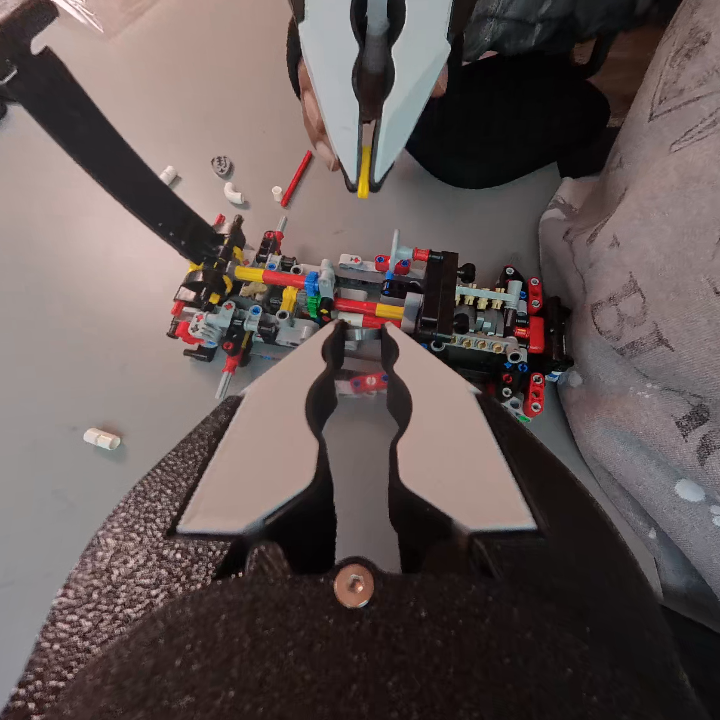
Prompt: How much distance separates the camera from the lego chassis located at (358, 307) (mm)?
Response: 203 mm.

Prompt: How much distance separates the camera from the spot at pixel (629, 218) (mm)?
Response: 155 mm.

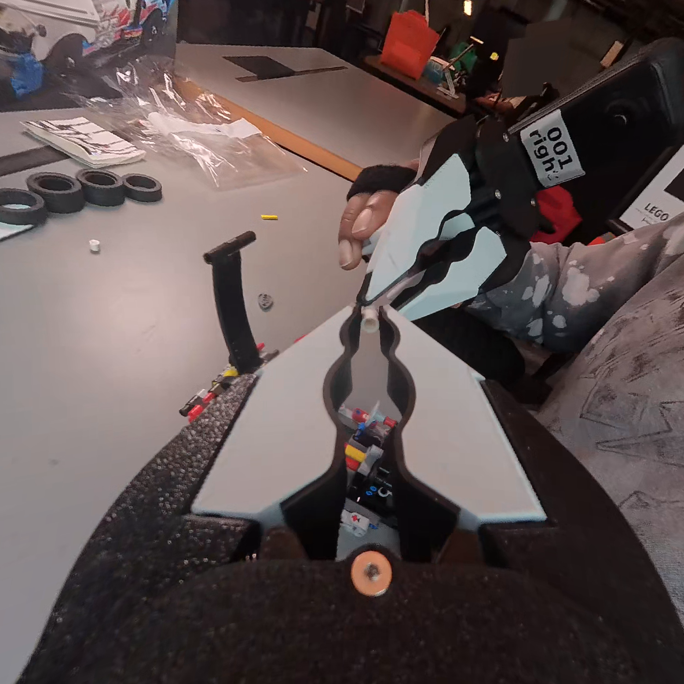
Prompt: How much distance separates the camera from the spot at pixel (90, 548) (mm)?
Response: 61 mm.

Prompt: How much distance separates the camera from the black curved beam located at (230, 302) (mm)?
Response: 233 mm.

